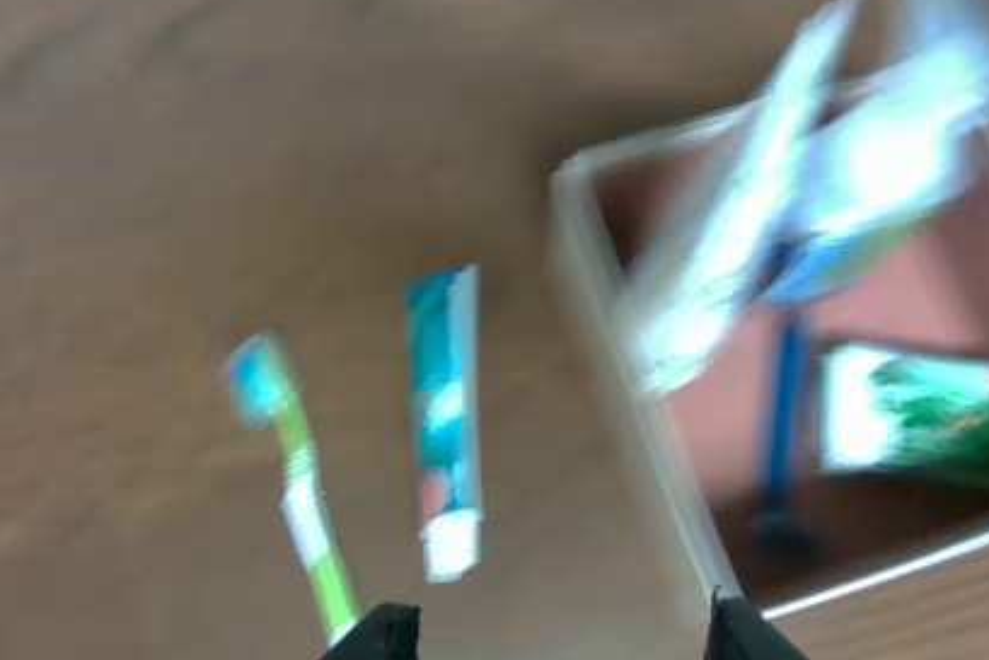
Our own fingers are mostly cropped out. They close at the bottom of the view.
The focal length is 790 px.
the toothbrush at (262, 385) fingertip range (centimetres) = 31.6
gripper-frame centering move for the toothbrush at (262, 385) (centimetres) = 13.8 left, then 10.4 down
